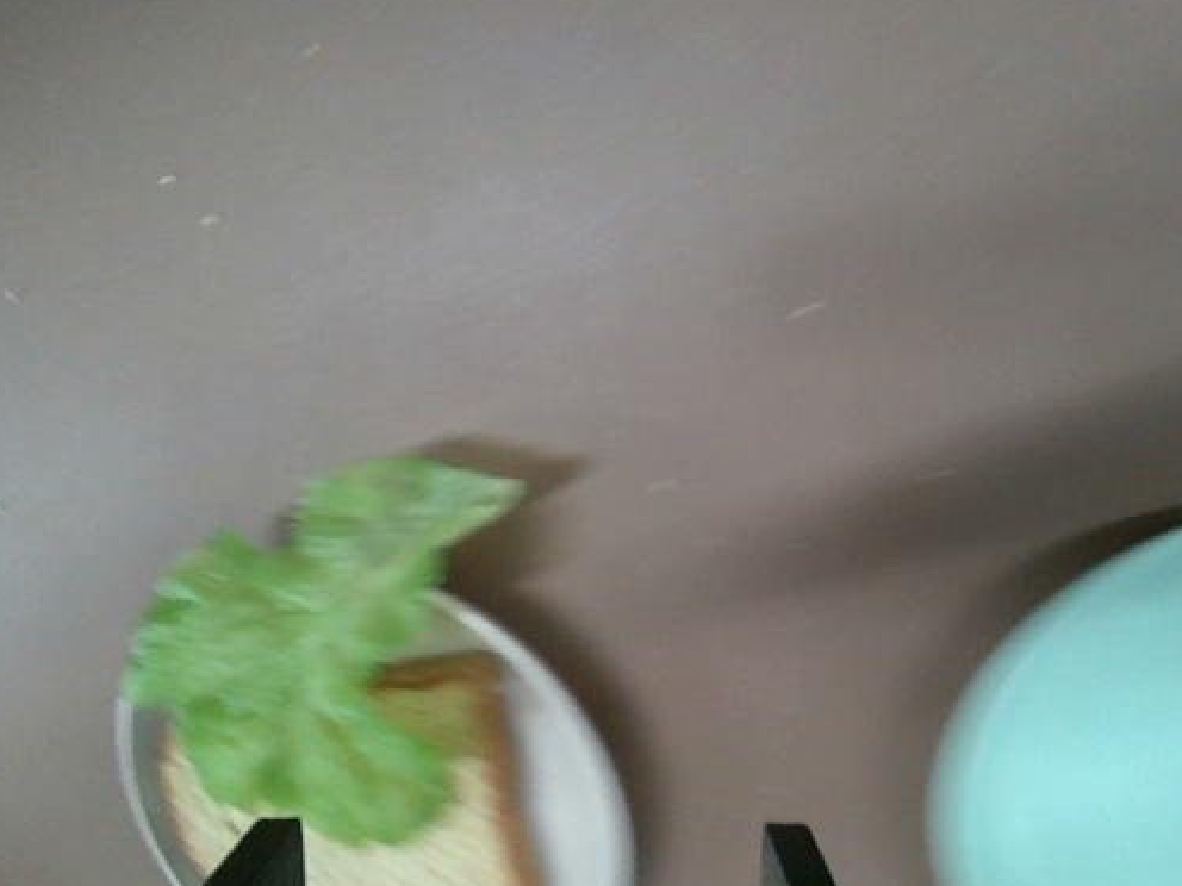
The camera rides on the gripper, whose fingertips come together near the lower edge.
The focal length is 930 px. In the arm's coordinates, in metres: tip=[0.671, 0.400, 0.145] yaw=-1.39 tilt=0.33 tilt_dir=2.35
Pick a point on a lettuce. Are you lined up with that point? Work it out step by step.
Lettuce: at (299, 649)
Spot straight below the gripper: (686, 575)
Offset right in the image ≈ -0.114 m
Offset up in the image ≈ -0.017 m
Image right, in the arm's axes = (cos(yaw), sin(yaw)) = (cos(-1.39), sin(-1.39)) = (0.180, -0.984)
Image up, in the arm's axes = (-sin(yaw), cos(yaw)) = (0.984, 0.180)
Move = offset right * image right + offset up * image up = -0.114 * (0.180, -0.984) + (-0.017) * (0.984, 0.180) = (-0.037, 0.109) m
Goal = tip + move = (0.671, 0.400) + (-0.037, 0.109) = (0.634, 0.509) m
Length of the move = sqrt((-0.037)^2 + 0.109^2) = 0.115 m
Lined up (within 0.02 m)? 0.115 >= 0.02, so no
